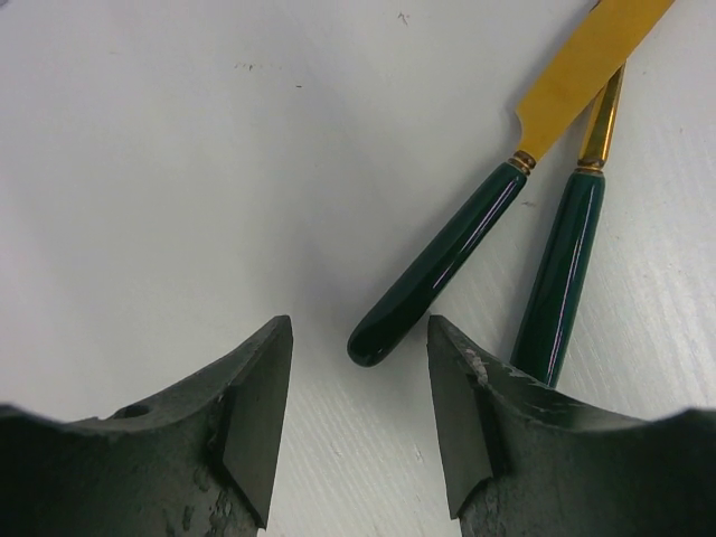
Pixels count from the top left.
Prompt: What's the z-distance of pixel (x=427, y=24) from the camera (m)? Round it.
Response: approximately 0.13 metres

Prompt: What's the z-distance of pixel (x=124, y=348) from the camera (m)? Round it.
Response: approximately 0.18 metres

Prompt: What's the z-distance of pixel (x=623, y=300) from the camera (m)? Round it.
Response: approximately 0.13 metres

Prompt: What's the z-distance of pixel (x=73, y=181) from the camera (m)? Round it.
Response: approximately 0.17 metres

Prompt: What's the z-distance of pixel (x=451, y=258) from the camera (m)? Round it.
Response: approximately 0.13 metres

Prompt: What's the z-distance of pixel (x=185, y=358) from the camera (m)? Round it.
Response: approximately 0.17 metres

